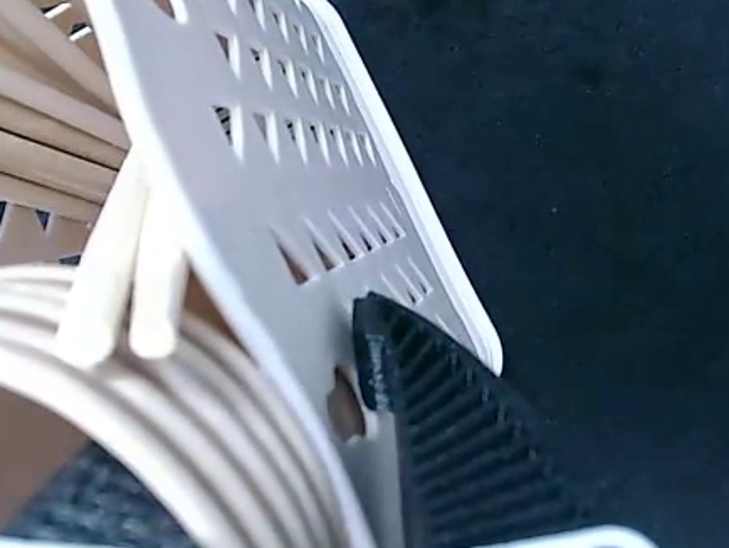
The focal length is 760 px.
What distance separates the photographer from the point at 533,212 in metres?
0.208

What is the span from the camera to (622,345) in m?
0.212

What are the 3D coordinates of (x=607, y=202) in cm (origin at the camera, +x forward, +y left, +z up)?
(20.5, -6.6, 1.9)

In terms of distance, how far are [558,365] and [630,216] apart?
46 mm

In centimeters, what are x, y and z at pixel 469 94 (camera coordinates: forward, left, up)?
(20.4, -2.9, 4.9)

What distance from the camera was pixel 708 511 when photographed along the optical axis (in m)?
0.218

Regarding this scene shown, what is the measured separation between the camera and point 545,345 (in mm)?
215

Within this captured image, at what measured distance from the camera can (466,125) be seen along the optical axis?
0.206m

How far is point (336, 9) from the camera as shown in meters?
0.205

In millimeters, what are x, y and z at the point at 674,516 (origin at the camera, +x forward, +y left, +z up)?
(219, -87, -68)

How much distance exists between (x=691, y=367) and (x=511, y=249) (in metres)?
0.058

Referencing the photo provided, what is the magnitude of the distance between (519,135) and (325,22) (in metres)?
0.061

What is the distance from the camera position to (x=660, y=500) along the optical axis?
0.719ft

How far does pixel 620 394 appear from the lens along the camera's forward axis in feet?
0.705

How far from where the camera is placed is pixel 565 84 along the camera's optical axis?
0.201m

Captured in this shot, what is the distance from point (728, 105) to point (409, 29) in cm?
8.6

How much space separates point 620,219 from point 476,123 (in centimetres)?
4.7
